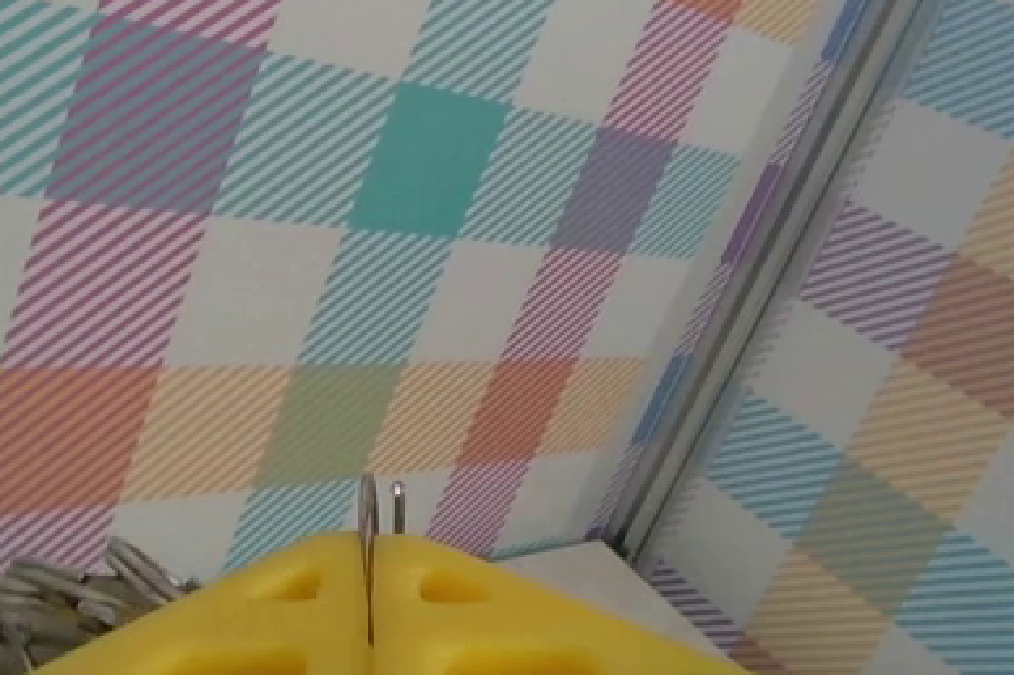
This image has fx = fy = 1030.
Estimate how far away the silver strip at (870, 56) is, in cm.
75.2
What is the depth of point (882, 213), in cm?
78.8
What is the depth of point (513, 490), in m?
0.793
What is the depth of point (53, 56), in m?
0.432
